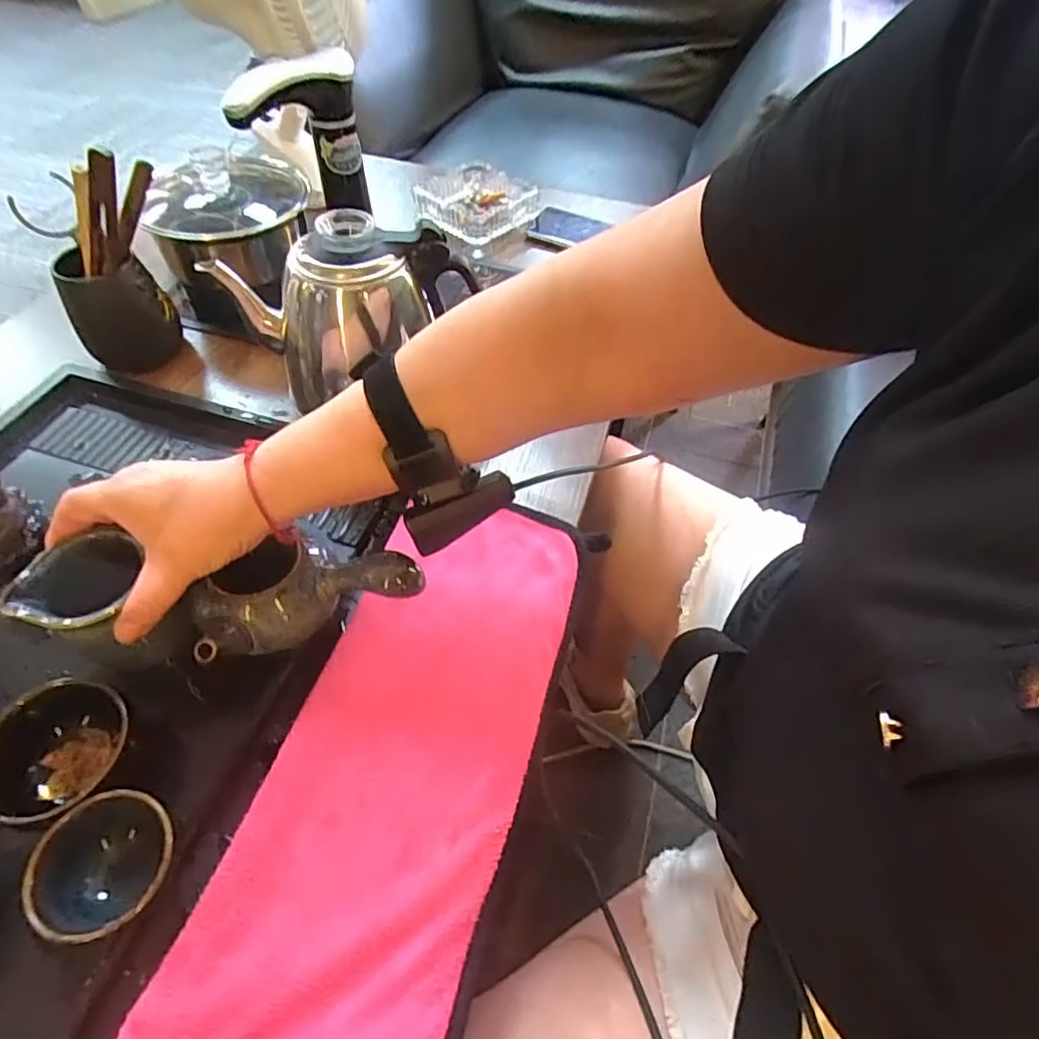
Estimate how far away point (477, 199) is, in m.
0.70
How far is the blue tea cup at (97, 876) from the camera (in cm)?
29.4
